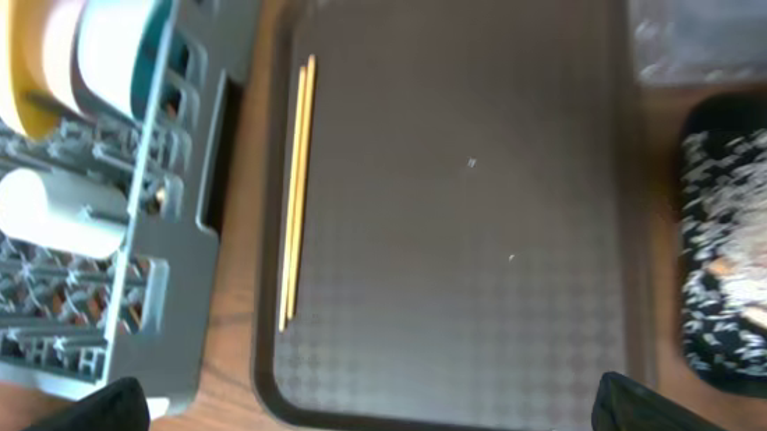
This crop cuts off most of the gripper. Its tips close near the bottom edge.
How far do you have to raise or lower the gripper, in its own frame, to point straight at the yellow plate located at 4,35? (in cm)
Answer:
up 7.7 cm
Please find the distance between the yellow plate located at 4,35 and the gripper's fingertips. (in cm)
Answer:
approximately 41.8 cm
